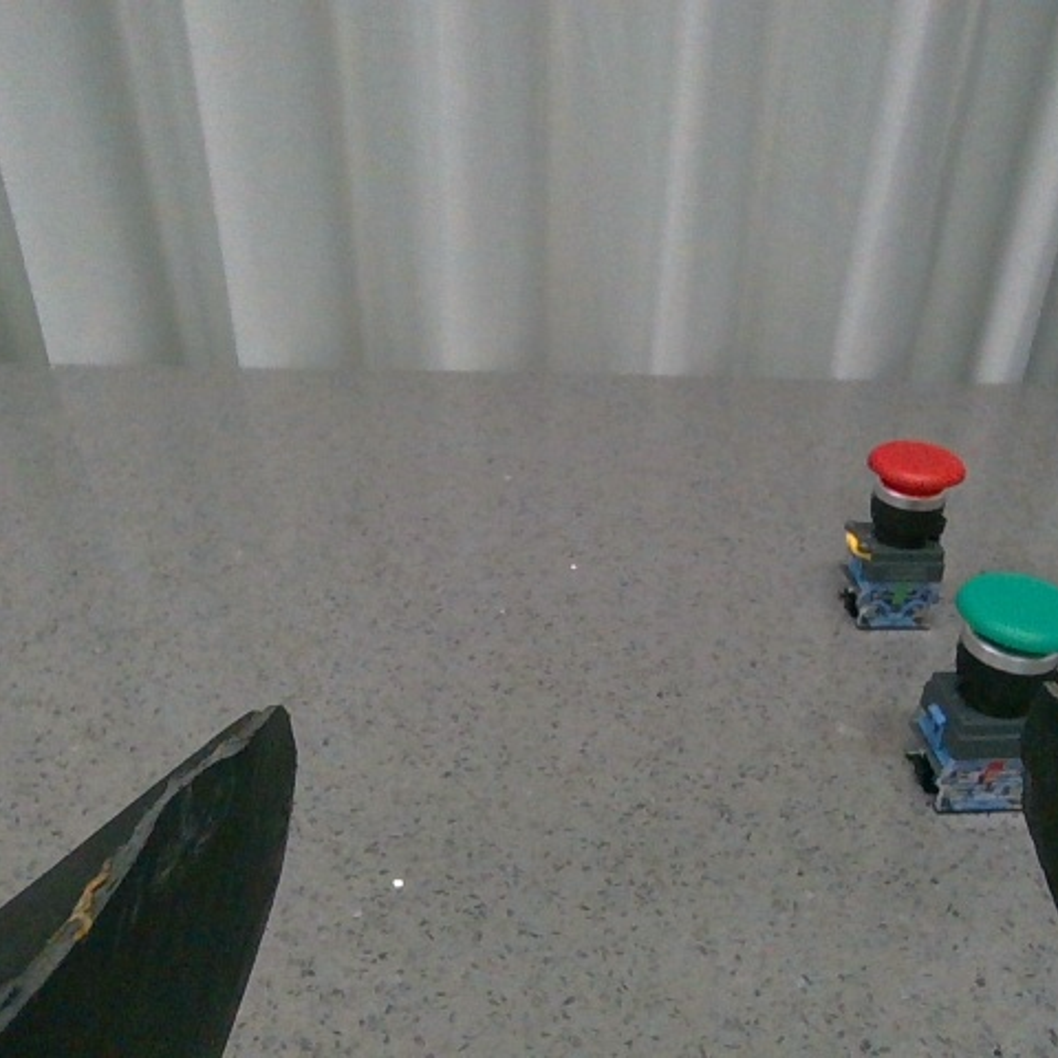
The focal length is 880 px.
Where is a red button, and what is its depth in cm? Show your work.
Pixel: (911, 468)
Edges: (868, 463), (964, 475)
Size in the image = √((964 − 868)² + (475 − 463)²) = 97 px
Physical size ≈ 3.7 cm
Distance = focal length × physical size ÷ size in the image = 880 × 3.7 ÷ 97 = 33.6 cm
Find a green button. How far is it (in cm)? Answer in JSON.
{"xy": [1026, 616], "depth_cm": 26.7}
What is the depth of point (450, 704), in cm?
33.9
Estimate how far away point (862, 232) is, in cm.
62.6
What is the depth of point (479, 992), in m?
0.234
